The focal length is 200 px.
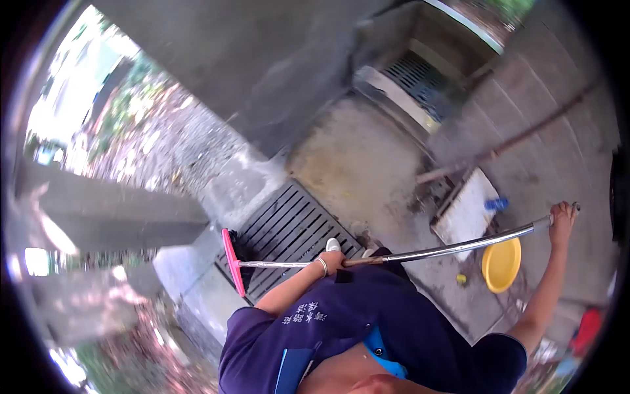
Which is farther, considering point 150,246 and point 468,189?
point 150,246

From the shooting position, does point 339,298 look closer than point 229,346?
No

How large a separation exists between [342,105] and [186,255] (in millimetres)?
1768

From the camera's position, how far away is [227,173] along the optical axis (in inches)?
59.60

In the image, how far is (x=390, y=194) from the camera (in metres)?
1.362

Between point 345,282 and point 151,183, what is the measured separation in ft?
8.212

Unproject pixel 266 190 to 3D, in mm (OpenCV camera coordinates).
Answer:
(-378, -47, 1466)

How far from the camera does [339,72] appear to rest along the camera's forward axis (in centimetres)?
118.3

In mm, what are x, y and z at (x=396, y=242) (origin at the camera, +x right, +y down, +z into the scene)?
(553, 320, 1333)

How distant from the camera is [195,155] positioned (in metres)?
1.714

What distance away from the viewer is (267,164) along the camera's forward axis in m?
1.506

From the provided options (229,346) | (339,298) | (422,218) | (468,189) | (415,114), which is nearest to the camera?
(229,346)

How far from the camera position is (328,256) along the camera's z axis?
56.6 cm

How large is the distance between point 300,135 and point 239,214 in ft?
2.410

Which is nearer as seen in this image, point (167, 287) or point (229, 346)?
point (229, 346)

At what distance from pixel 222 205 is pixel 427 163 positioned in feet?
5.299

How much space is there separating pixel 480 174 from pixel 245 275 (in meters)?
1.434

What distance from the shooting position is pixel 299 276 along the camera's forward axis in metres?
0.495

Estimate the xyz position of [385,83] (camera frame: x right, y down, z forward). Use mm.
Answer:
(461, -779, 1175)

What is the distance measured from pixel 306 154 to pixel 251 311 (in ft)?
4.006

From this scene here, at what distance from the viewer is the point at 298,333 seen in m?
0.230

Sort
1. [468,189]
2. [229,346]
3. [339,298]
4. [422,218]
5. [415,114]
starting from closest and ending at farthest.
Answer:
[229,346] → [339,298] → [468,189] → [415,114] → [422,218]

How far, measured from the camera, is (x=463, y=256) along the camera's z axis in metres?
0.842
